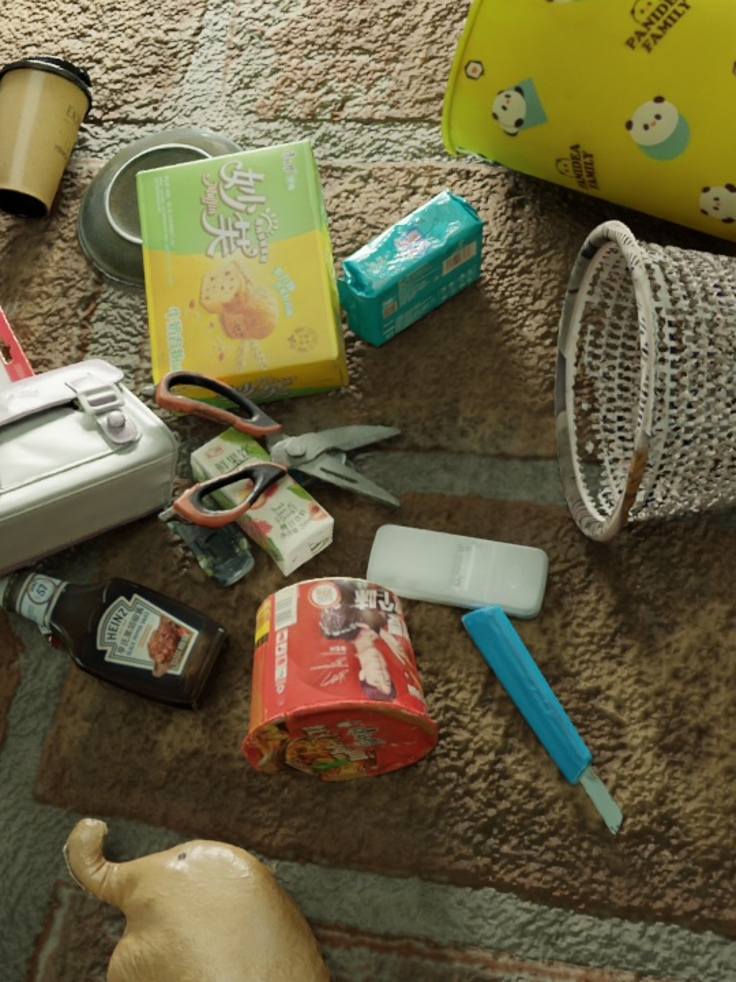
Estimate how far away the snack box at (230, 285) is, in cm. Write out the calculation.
Edge pixels: (226, 154), (256, 400)
Actual span parallel to the image plane: about 21.2 cm
Span in the image = sqrt((256 - 226)^2 + (400 - 154)^2) = 248 px
Focal length: about 1250 px
Depth = focal length * actual span / span in the image = 1250 * 21.2 / 248 = 106.9 cm
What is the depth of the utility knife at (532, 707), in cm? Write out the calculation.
Edge pixels: (477, 609), (619, 831)
Actual span parallel to the image plane: about 19.0 cm
Span in the image = sqrt((619 - 477)^2 + (831 - 609)^2) = 264 px
Depth = focal length * actual span / span in the image = 1250 * 19.0 / 264 = 90.0 cm
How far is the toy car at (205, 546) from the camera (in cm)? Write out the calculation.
Edge pixels: (176, 517), (231, 586)
Actual span parallel to the image plane: about 7.1 cm
Span in the image = sqrt((231 - 176)^2 + (586 - 517)^2) = 88 px
Depth = focal length * actual span / span in the image = 1250 * 7.1 / 88 = 100.9 cm
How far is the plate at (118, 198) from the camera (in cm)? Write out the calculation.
Edge pixels: (203, 129), (101, 274)
Actual span parallel to the image plane: about 16.5 cm
Span in the image = sqrt((203 - 101)^2 + (274 - 129)^2) = 177 px
Depth = focal length * actual span / span in the image = 1250 * 16.5 / 177 = 116.5 cm
